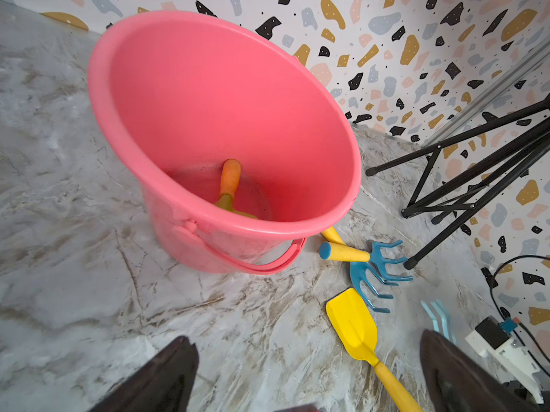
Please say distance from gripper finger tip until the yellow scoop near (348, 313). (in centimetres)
28.3
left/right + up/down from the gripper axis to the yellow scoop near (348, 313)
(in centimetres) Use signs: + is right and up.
6.1, -20.0
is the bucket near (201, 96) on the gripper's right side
no
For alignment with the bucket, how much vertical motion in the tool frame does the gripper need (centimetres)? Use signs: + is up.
8.2
